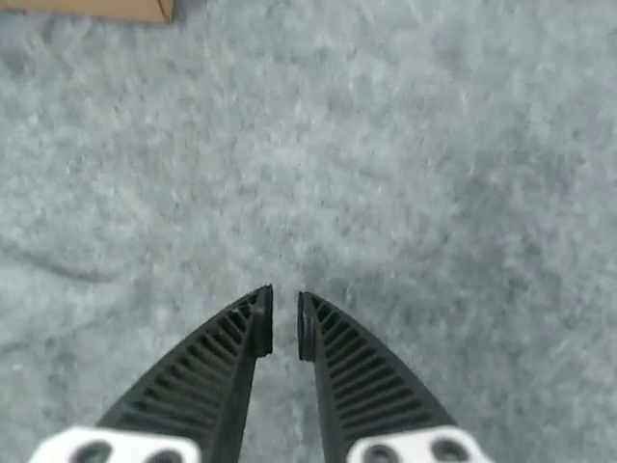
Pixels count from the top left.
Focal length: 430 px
**Please compare point 287,204 and point 587,57 and say which is nearer to the camera.**
Point 287,204

**Could you check if point 147,249 is closer to the camera than 3 inches? True or false?**
False

**Point 593,354 is less than 3 inches from camera, true? True or false?**
False

**Estimate how far from the lens point 204,36 is. Round it.**
7 inches

**What's the range from the camera to point 190,224? Round it.**
6 inches

**How far from the camera would you say point 569,374 is? Round it.**
6 inches

